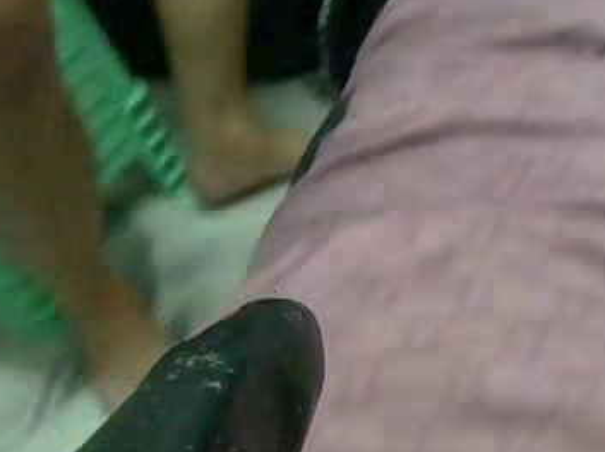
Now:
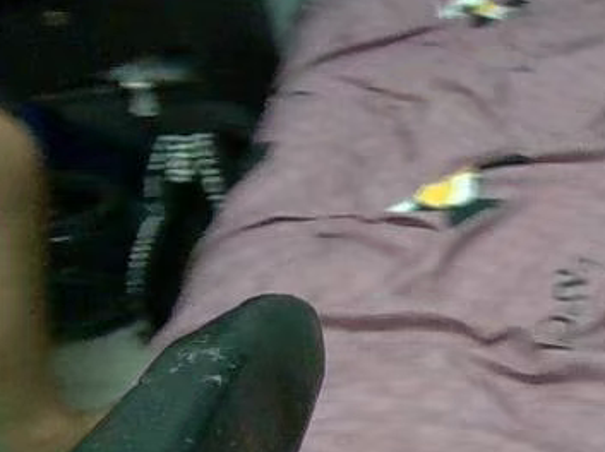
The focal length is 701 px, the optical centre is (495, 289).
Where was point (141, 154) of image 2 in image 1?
out of view
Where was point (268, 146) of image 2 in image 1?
out of view
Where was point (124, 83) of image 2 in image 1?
out of view
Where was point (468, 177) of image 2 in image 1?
out of view
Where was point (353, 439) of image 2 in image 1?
out of view
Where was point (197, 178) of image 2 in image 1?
out of view
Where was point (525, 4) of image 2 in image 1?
out of view
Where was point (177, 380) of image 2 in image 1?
on the gripper
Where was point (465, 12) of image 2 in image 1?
out of view
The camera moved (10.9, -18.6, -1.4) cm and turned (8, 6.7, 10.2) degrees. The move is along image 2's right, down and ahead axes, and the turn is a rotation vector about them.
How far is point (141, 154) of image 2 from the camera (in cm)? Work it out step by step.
Same point in image 1: out of view, so can't triangulate
Estimated depth ≈ 102.2 cm
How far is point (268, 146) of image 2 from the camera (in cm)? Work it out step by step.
Same point in image 1: out of view, so can't triangulate
Estimated depth ≈ 76.2 cm
